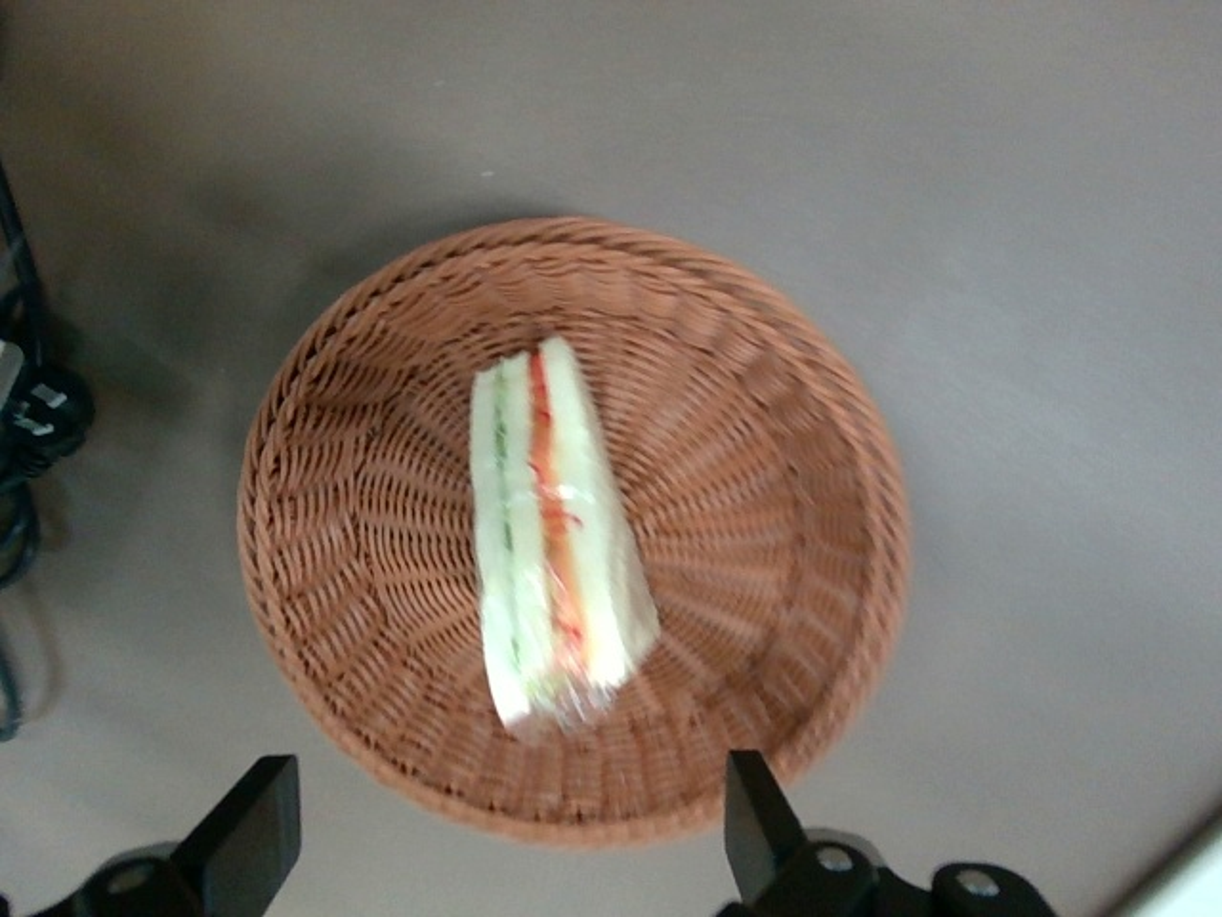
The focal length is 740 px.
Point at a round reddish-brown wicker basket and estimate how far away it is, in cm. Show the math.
Pixel: (781, 480)
Endpoints: (292, 685), (854, 376)
Apparent span = √((854 − 292)² + (685 − 376)²) = 641 px
Physical span ≈ 28.0 cm
Depth = focal length × physical span / apparent span = 740 × 28.0 / 641 = 32.3 cm
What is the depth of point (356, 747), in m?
0.34
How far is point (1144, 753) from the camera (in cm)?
38.3
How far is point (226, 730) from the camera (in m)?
0.41
